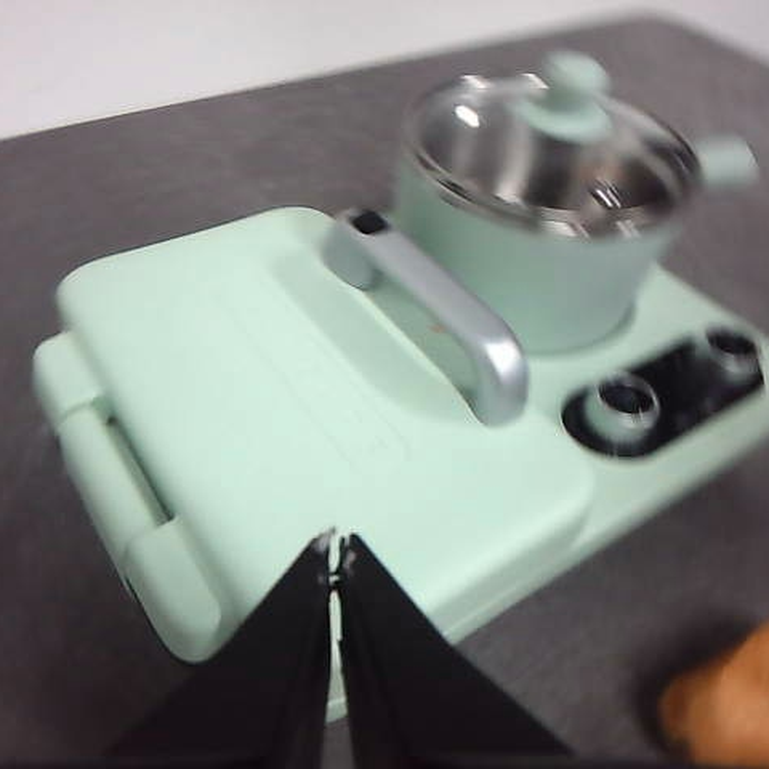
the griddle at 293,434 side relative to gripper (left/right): left
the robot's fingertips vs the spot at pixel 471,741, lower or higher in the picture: higher
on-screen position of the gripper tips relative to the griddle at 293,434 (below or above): below
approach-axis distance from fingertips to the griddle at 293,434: 7.4 inches
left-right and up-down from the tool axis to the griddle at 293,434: left 0.8 inches, then down 2.5 inches
